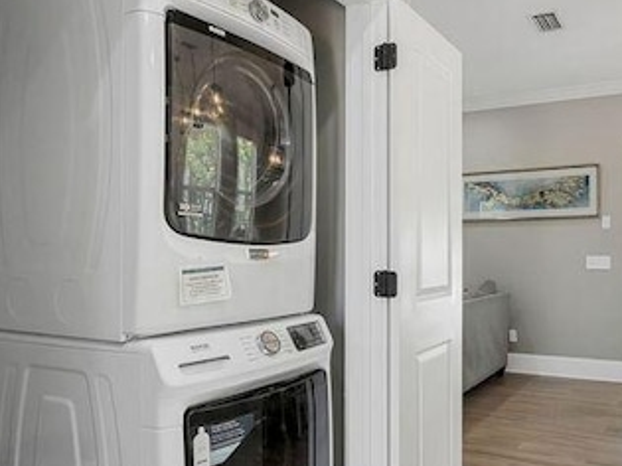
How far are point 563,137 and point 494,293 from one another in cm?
158

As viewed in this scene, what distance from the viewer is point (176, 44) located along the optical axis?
1393mm

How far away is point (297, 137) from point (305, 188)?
155 mm

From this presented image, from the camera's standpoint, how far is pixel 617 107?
4747 millimetres

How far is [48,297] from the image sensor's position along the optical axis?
1.47 m

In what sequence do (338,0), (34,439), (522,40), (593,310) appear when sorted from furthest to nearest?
(593,310) → (522,40) → (338,0) → (34,439)

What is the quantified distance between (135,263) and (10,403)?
1.76ft

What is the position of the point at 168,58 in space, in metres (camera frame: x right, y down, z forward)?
(-0.30, -0.38, 1.37)

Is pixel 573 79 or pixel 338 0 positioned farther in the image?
pixel 573 79

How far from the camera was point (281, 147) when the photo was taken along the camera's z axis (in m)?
1.69

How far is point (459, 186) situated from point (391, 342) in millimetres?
801

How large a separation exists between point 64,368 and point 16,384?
6.7 inches

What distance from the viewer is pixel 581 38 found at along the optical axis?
3881mm

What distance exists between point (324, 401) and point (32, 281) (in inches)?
32.8

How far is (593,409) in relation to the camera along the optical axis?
380cm

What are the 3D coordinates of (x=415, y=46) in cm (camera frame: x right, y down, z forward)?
(38, -65, 200)

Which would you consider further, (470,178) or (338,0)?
(470,178)

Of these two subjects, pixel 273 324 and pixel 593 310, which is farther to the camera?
pixel 593 310

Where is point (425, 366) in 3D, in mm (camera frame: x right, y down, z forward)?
(417, 479, 2004)

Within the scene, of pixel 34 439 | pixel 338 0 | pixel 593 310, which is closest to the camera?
pixel 34 439

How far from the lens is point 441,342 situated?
2124mm

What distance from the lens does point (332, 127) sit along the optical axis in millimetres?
2035

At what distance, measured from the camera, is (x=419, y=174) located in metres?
1.99
